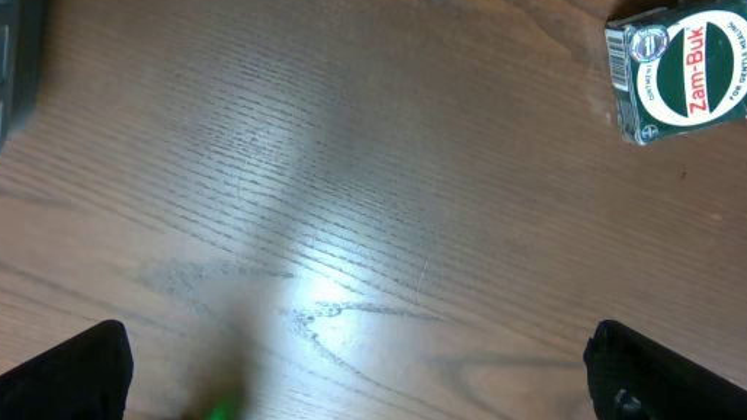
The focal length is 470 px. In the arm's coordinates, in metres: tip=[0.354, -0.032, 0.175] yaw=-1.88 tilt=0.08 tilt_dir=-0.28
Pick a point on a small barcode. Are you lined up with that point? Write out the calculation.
Small barcode: at (614, 35)
Where the gripper would land: (353, 122)
Gap right in the image ≈ 0.131 m
Gap up in the image ≈ 0.051 m
Image right, in the arm's axes = (cos(yaw), sin(yaw)) = (cos(-1.88), sin(-1.88)) = (-0.304, -0.953)
Image up, in the arm's axes = (-sin(yaw), cos(yaw)) = (0.953, -0.304)
Move = gap right × image right + gap up × image up = 0.131 × (-0.304, -0.953) + 0.051 × (0.953, -0.304) = (0.009, -0.140) m
New position = tip + move = (0.354, -0.032) + (0.009, -0.140) = (0.363, -0.172) m
Length of the move = √(0.009² + (-0.140)²) = 0.140 m
Lined up (within 0.02 m)? 0.140 ≥ 0.02, so no
